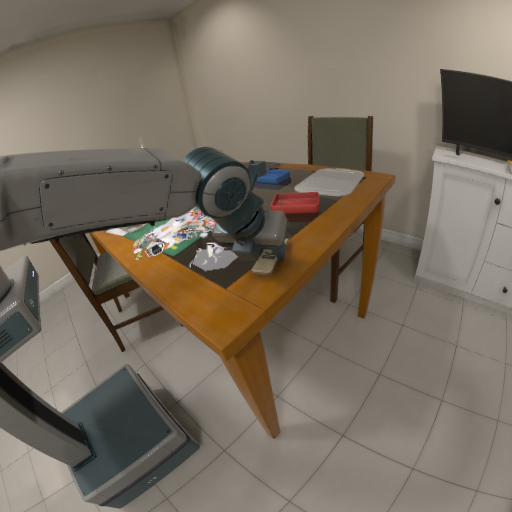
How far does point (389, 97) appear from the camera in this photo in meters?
1.204

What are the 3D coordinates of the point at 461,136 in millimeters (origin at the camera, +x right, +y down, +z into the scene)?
(1116, -649, 897)

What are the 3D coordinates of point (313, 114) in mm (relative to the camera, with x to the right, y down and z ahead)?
(442, -1089, 1649)

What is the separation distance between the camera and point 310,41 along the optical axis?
4.215 feet

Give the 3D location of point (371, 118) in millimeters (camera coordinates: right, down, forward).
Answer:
(615, -732, 1072)

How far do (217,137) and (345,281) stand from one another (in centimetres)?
202.8

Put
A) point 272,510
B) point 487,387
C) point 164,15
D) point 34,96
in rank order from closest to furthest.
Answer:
point 272,510, point 487,387, point 34,96, point 164,15

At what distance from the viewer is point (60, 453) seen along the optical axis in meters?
0.432

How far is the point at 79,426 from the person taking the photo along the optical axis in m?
0.615

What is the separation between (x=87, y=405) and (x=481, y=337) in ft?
6.301

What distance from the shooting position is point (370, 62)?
3.728 ft

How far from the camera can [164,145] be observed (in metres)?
2.475

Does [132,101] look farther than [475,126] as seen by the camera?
Yes

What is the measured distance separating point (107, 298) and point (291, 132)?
181.3cm

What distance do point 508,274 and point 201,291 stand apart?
1.519m

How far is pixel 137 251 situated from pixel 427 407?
4.050 feet

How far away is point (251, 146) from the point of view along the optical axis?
2243 mm

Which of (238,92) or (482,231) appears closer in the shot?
(482,231)

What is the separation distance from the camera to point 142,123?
219.2 cm

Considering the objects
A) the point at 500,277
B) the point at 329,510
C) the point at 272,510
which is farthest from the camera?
the point at 500,277

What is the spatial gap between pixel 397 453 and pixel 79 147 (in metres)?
3.099

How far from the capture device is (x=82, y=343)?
134.4 cm
